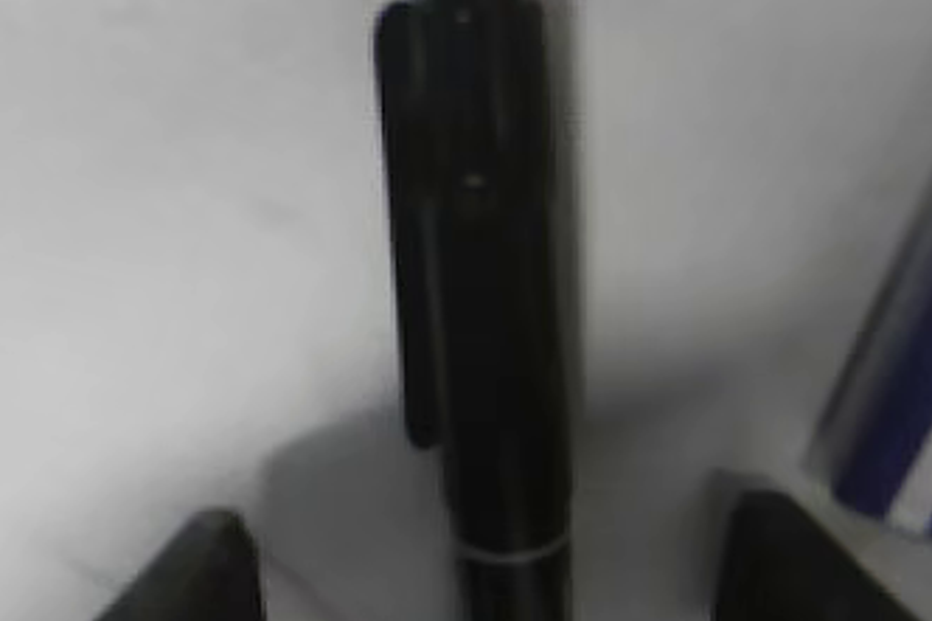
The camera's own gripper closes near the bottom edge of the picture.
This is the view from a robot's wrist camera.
Q1. Shift the hand to face the black pen at pixel (492, 265): how much over and up or down? (Unit: cm) Use a full sentence.
A1. Lining up the fingers on the black pen at pixel (492, 265) means moving them 0.0 centimetres to the right and 3.5 centimetres up.

